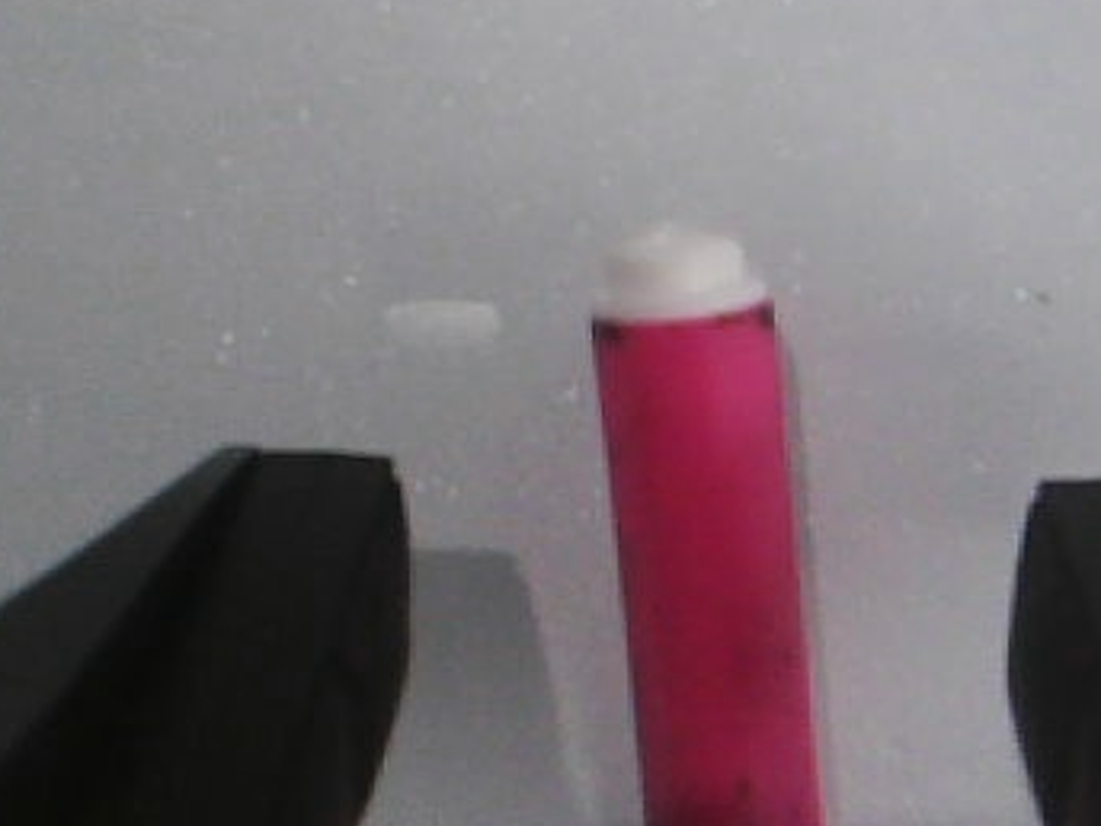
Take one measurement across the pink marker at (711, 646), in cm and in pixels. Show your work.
Physical size ≈ 1.5 cm
Opposite edges: (631, 655), (806, 636)
Apparent size = √((806 - 631)² + (655 - 636)²) = 176 px
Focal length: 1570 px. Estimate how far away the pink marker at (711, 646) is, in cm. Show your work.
Distance = focal length × physical size / apparent size = 1570 × 1.5 / 176 = 13.4 cm
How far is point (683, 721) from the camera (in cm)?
13.2
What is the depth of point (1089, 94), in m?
0.140
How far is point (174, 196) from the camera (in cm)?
14.2
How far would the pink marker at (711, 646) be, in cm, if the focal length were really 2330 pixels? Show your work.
Distance = focal length × physical size / apparent size = 2330 × 1.5 / 176 = 19.9 cm
